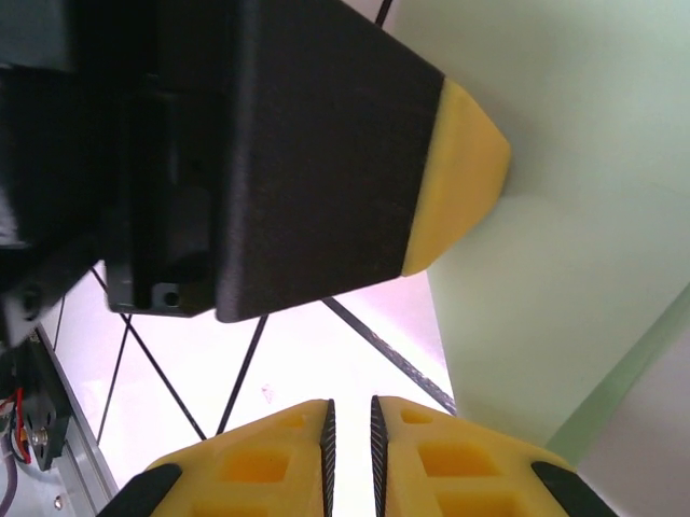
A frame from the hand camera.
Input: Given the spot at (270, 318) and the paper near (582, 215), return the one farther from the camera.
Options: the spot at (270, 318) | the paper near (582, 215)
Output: the spot at (270, 318)
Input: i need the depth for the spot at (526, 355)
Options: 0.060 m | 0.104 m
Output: 0.104 m
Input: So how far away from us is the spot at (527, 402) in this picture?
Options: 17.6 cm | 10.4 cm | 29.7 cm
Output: 10.4 cm
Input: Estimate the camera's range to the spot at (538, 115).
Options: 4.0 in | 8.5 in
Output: 4.0 in
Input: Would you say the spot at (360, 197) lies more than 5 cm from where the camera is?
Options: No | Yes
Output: Yes
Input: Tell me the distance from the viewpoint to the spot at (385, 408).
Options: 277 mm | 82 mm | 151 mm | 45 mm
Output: 82 mm
